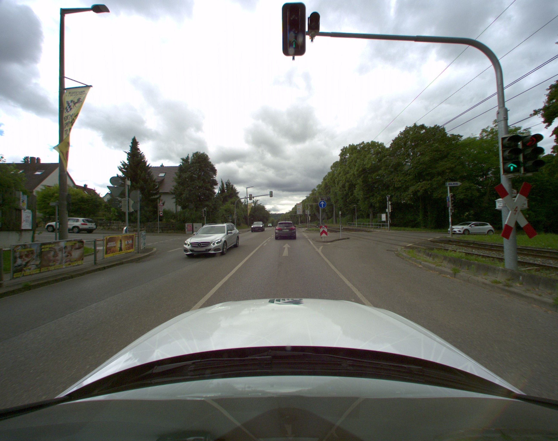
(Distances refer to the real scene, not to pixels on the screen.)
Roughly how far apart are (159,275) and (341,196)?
40450 millimetres

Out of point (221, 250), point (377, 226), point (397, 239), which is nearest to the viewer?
point (221, 250)

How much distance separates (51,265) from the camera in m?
6.39

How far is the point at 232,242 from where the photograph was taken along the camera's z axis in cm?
1158

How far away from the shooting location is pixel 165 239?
18709mm

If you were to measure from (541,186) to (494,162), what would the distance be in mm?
11655

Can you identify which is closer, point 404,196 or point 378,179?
point 404,196

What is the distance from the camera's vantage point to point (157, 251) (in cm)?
1199

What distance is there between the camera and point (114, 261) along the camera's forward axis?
8356 mm

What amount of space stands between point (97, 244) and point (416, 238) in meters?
18.8

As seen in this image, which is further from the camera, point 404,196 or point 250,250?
point 404,196

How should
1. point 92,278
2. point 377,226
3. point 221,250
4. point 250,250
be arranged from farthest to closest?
point 377,226 → point 250,250 → point 221,250 → point 92,278

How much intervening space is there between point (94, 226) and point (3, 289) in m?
23.6

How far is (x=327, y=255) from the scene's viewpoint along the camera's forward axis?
878cm

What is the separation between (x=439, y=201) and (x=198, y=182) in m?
33.1

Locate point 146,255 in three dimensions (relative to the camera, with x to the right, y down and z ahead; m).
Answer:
(-6.61, 1.72, 10.10)

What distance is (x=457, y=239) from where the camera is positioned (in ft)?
48.4

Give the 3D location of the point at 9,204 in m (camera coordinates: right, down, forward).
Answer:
(-11.66, -0.61, 8.90)

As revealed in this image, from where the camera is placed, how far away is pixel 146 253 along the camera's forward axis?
1046 cm

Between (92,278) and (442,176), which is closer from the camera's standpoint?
(92,278)

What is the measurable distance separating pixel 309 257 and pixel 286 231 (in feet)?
26.2

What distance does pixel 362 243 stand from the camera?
13.7 m

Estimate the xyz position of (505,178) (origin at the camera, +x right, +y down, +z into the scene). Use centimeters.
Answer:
(3119, -569, 2929)
